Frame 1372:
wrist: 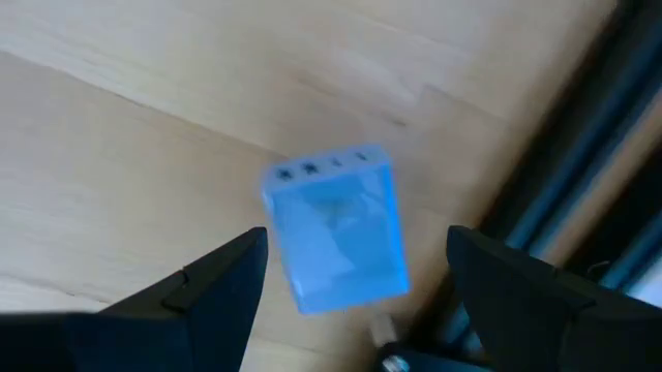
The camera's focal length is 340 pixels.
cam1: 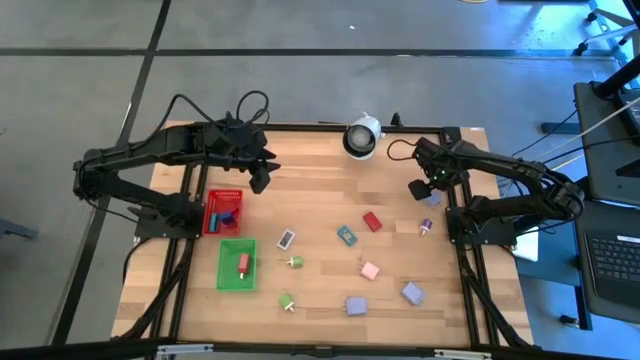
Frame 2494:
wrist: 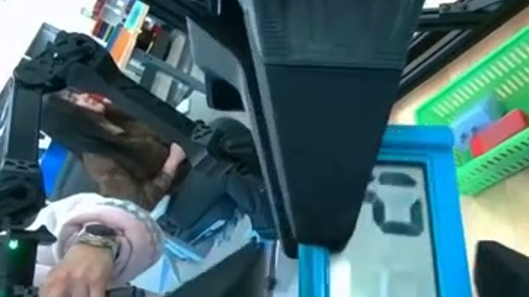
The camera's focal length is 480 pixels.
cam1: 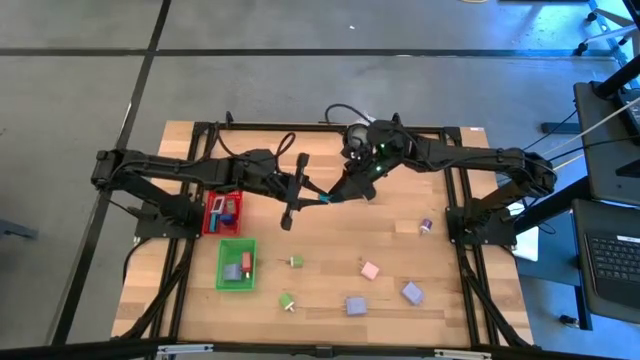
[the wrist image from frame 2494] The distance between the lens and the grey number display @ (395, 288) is 0.10 m.
